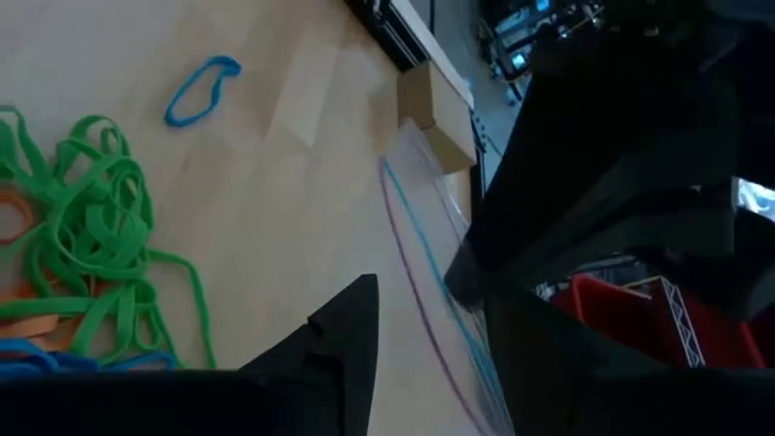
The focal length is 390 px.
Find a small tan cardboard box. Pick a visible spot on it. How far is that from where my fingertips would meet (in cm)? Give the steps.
Where the fingertips would meet: pixel (429, 287), depth ≈ 10.9 cm
Small tan cardboard box: pixel (437, 115), depth ≈ 46.5 cm
Forward = object depth - fingertip depth = 46.5 - 10.9 = 35.6 cm
Right of the fingertips ≈ 4.4 cm
Down from the fingertips ≈ -14.2 cm
Straight-line distance = sqrt(forward^2 + right^2 + down^2) = sqrt(35.6^2 + 4.4^2 + (-14.2)^2) = 38.6 cm
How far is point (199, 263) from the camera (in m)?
0.23
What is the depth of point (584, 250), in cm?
11.9
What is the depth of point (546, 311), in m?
0.08
